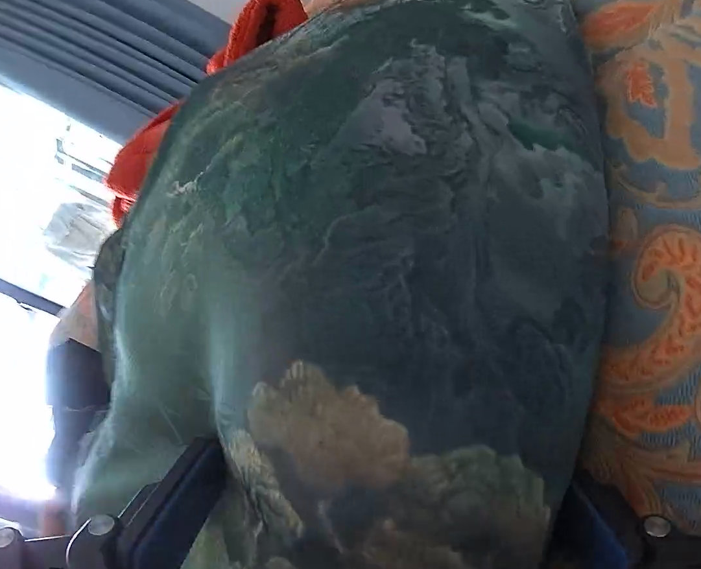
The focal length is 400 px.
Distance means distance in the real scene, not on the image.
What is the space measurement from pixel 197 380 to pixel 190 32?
2386 millimetres

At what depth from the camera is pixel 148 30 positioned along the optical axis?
1.626m

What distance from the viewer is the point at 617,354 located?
0.083m

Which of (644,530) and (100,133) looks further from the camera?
(100,133)

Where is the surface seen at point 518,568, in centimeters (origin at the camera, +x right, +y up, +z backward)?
(3.7, -6.4, -6.8)

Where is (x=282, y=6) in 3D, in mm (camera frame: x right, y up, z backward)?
(-103, 401, -466)

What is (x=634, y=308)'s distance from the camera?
82 mm

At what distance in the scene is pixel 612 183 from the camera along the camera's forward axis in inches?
3.82

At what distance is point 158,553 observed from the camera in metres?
0.065

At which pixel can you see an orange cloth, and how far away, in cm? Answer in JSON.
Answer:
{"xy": [257, 34], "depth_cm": 47.8}

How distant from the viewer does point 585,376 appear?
0.077m

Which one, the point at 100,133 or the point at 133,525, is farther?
the point at 100,133

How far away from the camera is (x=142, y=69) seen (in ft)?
5.339

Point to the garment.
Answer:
(374,241)

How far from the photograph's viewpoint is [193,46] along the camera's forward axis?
1.817m

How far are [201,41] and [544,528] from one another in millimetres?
2450

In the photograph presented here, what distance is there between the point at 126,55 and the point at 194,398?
2197mm

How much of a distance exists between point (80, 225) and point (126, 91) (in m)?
0.869
